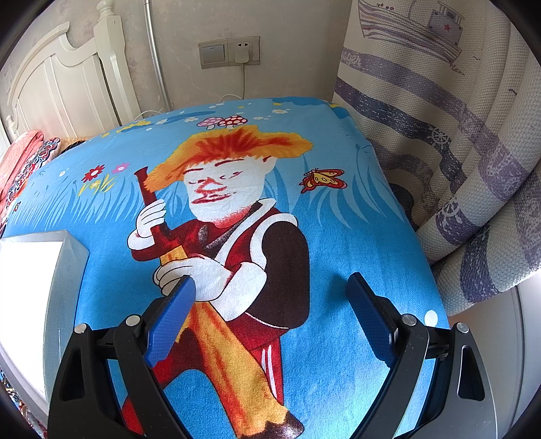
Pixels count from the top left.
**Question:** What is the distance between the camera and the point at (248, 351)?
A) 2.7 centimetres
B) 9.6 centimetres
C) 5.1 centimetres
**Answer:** B

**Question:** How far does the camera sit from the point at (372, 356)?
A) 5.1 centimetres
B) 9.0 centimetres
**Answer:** B

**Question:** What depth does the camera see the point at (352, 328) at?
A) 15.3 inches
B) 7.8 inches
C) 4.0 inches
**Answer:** C

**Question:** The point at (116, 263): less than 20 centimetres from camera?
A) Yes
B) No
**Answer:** A

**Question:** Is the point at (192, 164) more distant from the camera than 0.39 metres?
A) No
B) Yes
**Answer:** A

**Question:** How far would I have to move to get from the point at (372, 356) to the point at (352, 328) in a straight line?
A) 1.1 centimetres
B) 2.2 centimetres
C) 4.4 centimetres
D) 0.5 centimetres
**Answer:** B

